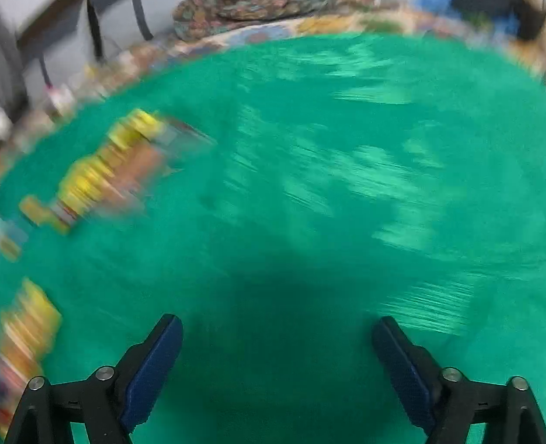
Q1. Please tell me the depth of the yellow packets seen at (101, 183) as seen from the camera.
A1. 197 mm

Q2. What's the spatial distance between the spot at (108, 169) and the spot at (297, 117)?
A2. 172 mm

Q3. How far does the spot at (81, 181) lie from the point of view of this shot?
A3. 204 mm

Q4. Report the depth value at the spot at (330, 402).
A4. 95 mm

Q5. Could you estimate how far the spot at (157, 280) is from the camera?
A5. 146 mm

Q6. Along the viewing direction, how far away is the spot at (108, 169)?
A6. 207 mm

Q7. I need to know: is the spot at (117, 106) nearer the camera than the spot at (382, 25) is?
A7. yes

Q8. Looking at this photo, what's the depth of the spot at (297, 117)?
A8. 199 mm

